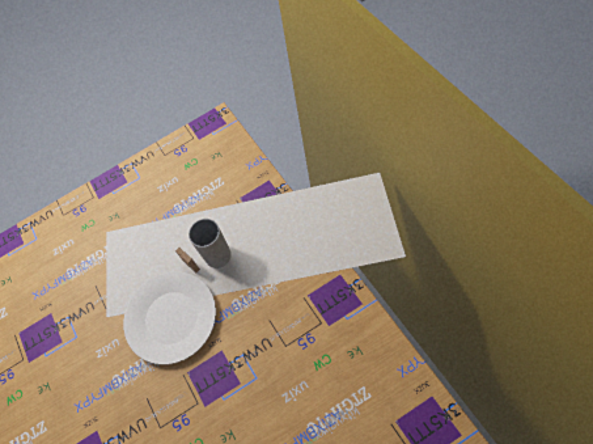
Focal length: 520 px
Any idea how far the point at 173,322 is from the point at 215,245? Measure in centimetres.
About 20.1 cm
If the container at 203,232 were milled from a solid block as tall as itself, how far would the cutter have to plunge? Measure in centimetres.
About 11.5 cm
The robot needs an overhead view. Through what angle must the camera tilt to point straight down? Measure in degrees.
About 28°
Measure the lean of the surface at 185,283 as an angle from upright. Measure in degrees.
About 72°
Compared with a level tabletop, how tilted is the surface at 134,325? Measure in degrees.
About 18°
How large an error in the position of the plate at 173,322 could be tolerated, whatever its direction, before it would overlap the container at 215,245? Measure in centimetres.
About 3.9 cm
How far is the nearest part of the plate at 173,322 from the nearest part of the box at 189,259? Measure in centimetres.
About 1.0 cm
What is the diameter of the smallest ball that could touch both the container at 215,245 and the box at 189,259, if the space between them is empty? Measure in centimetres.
About 1.7 cm
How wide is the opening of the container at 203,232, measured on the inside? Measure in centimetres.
About 6.3 cm
